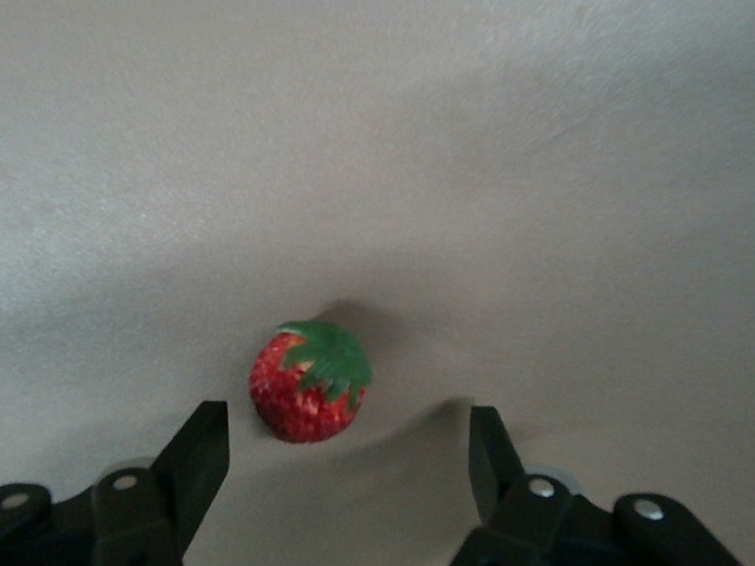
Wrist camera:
In the real world, how wide is the strawberry at pixel (311, 374), in inches? -> 1.2
i need the depth for the strawberry at pixel (311, 374)
I need it in inches. -> 5.3
